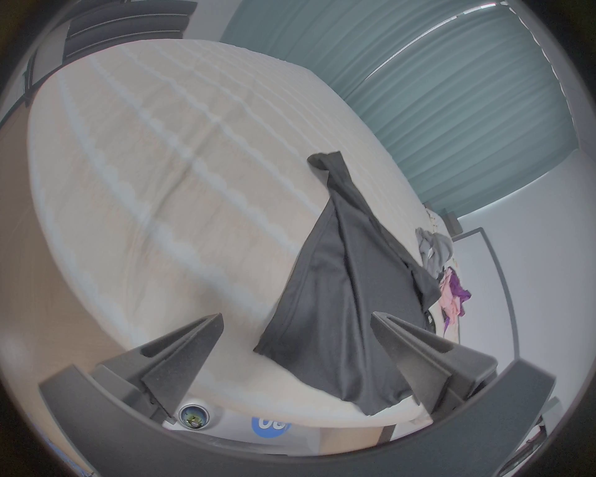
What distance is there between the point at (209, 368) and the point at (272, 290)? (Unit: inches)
3.4
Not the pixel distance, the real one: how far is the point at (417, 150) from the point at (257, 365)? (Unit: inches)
69.8
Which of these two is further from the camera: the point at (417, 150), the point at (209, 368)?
point at (417, 150)
